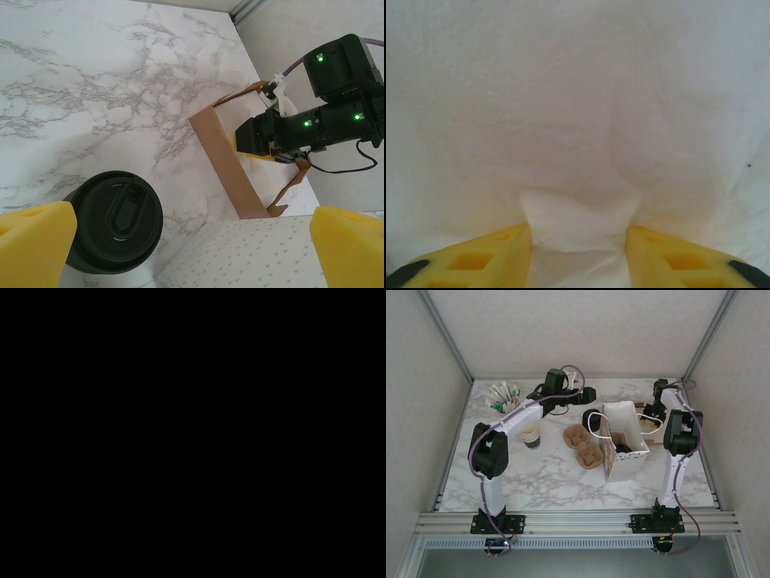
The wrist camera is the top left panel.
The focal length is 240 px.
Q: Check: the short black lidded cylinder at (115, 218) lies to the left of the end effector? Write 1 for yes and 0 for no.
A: 1
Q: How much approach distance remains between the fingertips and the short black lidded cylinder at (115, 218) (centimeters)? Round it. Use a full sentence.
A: Projected onto the approach axis, the distance from the fingertips to the short black lidded cylinder at (115, 218) comes to 7 cm.
